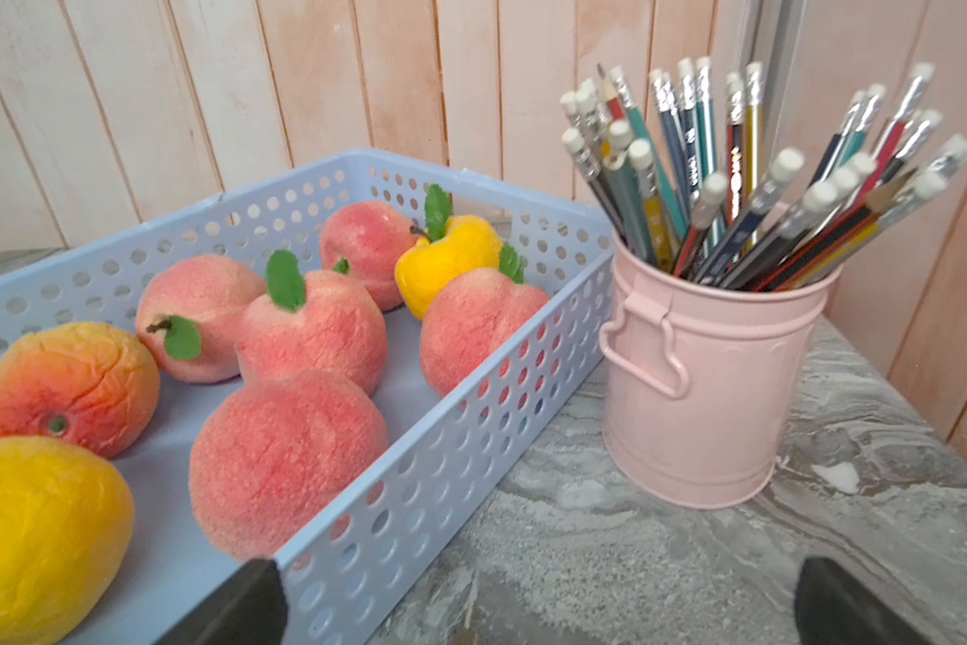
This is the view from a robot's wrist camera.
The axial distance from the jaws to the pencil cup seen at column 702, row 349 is 111 mm.
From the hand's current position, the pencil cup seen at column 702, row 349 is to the right.
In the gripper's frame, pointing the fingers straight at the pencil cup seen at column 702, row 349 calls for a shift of 60 mm to the right and 24 mm down.
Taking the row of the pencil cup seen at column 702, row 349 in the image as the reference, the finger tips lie below it.
